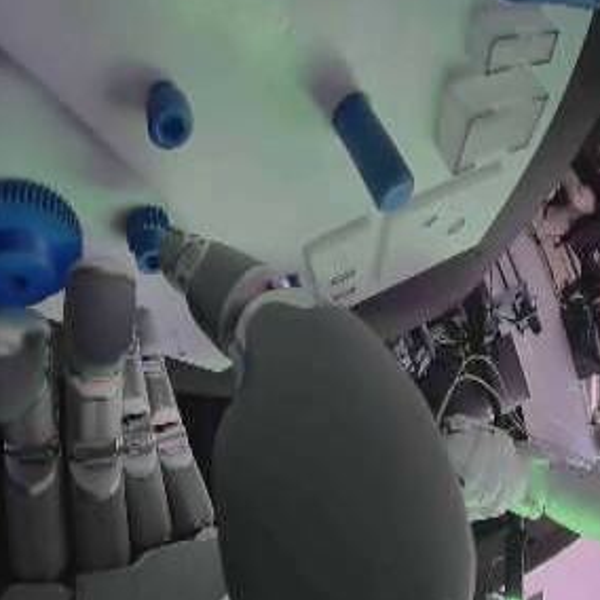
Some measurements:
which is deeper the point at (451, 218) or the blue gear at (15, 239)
The point at (451, 218).
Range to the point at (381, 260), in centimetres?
26.5 cm.
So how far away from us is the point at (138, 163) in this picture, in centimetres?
8.8 cm.
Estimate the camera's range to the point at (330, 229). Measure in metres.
0.199 m.
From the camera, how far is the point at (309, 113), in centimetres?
10.7 cm.
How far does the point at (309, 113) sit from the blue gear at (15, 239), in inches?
4.7 in.
